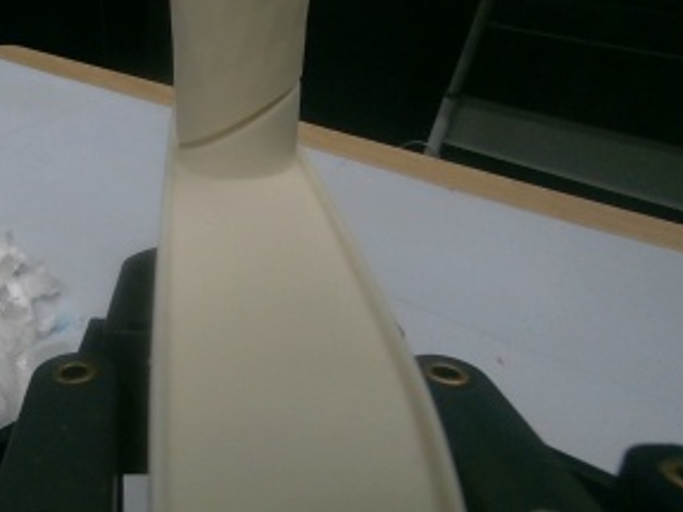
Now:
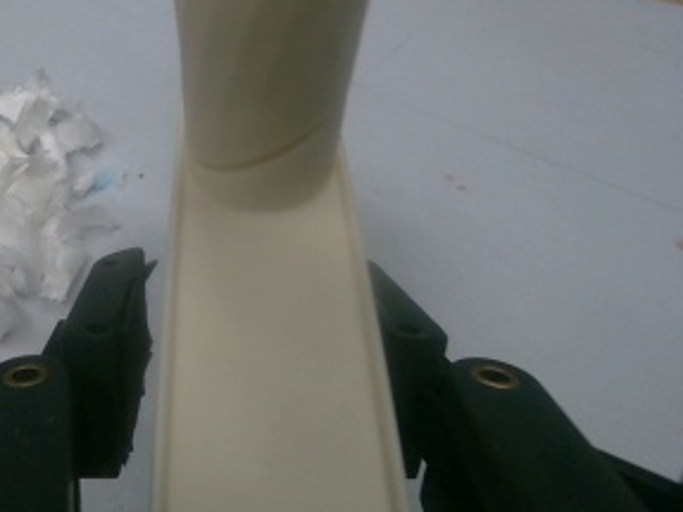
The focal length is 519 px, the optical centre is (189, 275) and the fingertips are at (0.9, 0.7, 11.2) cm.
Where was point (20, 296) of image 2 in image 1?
[0, 422]
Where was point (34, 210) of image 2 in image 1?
[11, 346]
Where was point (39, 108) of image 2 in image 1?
[6, 262]
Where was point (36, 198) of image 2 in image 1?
[12, 337]
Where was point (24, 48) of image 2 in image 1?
out of view
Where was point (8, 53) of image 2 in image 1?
out of view
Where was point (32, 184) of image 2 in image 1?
[7, 325]
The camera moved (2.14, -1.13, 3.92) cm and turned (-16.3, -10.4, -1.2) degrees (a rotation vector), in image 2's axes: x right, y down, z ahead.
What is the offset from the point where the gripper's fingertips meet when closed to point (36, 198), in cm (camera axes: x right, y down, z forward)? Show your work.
In image 1: (12, 337)
Lens distortion: small
With the camera's turn undone = (12, 337) rotated by (16.3, 10.4, 1.2) degrees = (112, 186)
Parallax in x = 112 - 36 = 76 px
Pixels from centre = 112 - 189 = -77 px
Depth = (focal length * move right - pixels from centre * move ahead) / parallax = (519 * 2.14 - (-77) * 3.92) / 76 = (1110.66 - (-301.84)) / 76 = 1412.5 / 76 = 18.6 cm
Right of the camera = (x - centre x) * depth / focal length = (36 - 189) * 18.6 / 519 = -5.5 cm
Down from the camera = (y - centre y) * depth / focal length = (198 - 275) * 18.6 / 519 = -2.8 cm
From the fingertips = (right, down, depth) - fingertips = (-5.5, -2.8, 18.6) - (0.9, 0.7, 11.2) = (-6.4, -3.5, 7.4) cm
Between the fingers? no
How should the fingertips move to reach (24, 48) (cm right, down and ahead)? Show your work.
In image 1: out of view, so can't triangulate
Depth ≈ 27.7 cm
Right of the camera = (x - centre x) * depth / focal length = (24 - 189) * 27.7 / 519 = -8.8 cm
Down from the camera = (y - centre y) * depth / focal length = (48 - 275) * 27.7 / 519 = -12.1 cm
From the fingertips = (right, down, depth) - fingertips = (-8.8, -12.1, 27.7) - (0.9, 0.7, 11.2) = (-9.7, -12.8, 16.5) cm
Between the fingers? no
